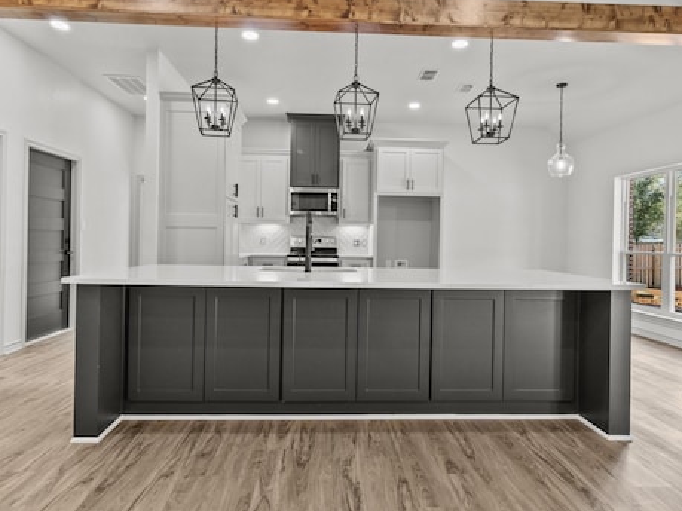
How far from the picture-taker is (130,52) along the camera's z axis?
15.1 feet

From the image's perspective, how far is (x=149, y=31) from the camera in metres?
4.12

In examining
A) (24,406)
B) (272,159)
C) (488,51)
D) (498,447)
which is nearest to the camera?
(498,447)

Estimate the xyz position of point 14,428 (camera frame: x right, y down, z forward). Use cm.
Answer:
(-197, 104, 291)

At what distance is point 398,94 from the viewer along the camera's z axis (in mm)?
5769

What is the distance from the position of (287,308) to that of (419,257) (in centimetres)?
438

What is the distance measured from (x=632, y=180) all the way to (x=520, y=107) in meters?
1.84

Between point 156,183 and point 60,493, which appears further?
point 156,183

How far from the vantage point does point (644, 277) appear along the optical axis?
6.51 m

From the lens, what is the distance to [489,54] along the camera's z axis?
179 inches

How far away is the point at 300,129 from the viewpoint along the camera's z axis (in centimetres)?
646

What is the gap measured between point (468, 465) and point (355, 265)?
4610 millimetres

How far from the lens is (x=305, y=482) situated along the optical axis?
2.33 meters

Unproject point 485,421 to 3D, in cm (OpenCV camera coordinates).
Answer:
(94, 108, 320)

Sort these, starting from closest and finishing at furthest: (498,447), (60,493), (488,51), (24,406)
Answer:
(60,493) → (498,447) → (24,406) → (488,51)

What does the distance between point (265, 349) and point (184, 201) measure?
2.38 metres

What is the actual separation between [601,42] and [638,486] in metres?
3.26

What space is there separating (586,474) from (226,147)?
160 inches

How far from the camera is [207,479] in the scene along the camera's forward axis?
7.69 ft

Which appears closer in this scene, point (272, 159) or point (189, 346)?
point (189, 346)

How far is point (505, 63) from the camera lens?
473 centimetres

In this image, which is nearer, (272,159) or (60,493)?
(60,493)

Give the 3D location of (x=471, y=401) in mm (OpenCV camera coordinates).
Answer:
(853, 956, 3208)
